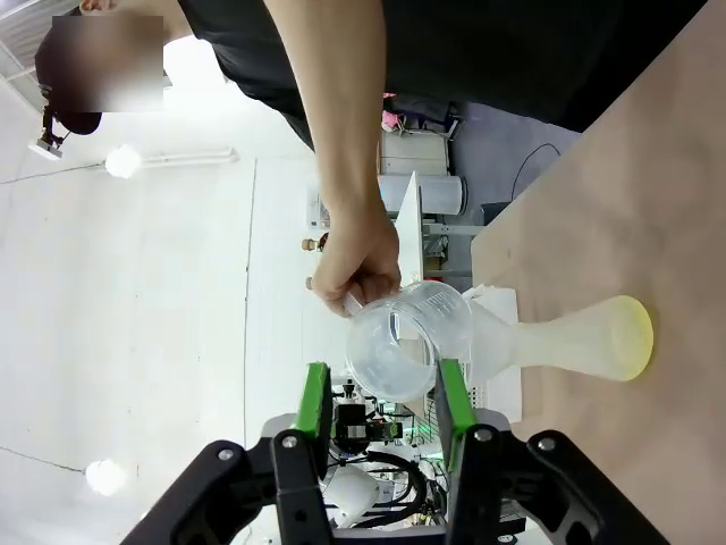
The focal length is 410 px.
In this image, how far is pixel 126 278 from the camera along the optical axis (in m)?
4.163

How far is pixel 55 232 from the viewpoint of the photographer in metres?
4.066

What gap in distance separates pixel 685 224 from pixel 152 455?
15.643 ft

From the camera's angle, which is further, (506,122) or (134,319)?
(134,319)

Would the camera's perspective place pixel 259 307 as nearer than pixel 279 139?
Yes

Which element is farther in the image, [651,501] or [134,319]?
[134,319]

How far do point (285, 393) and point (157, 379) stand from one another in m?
1.434

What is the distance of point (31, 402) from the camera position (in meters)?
3.515

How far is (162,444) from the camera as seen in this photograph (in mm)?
3819

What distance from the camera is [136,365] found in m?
3.966

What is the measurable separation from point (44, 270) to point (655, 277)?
5.526 m

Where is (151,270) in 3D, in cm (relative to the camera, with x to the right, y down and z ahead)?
(-244.3, -8.3, 424.5)

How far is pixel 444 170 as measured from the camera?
13.043 ft

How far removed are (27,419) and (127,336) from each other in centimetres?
177.7

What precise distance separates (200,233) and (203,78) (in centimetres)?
179.0

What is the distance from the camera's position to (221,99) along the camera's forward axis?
4259mm

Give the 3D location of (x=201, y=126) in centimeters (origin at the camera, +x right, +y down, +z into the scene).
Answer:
(-200.1, -184.0, 449.1)

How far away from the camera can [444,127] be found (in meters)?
3.952

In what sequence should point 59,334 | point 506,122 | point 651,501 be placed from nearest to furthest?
point 651,501 → point 506,122 → point 59,334

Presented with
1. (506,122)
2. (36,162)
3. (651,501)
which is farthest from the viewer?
(36,162)

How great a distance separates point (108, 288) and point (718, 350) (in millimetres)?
5035

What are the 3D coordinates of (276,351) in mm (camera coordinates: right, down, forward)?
(-971, 793, 4327)

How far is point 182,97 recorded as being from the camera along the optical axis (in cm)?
413.7
